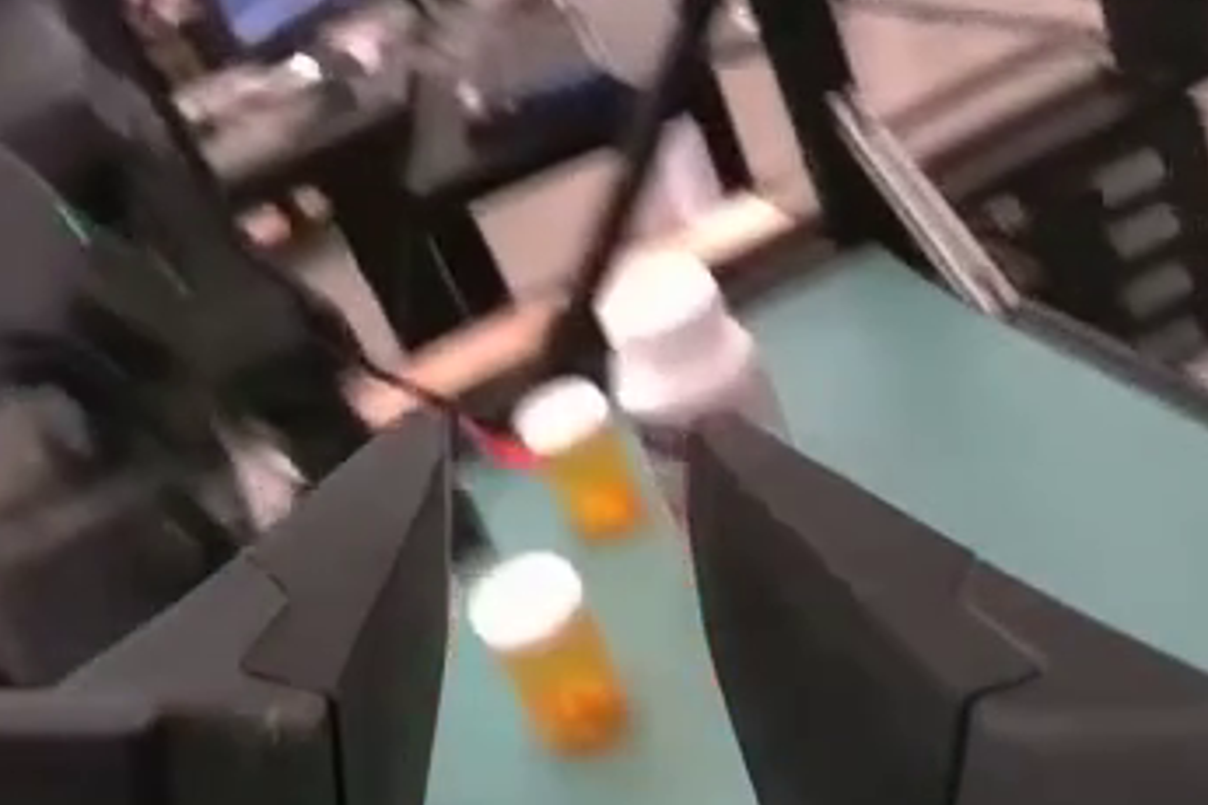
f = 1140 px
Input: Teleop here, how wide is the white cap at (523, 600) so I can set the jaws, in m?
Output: Around 0.045m.
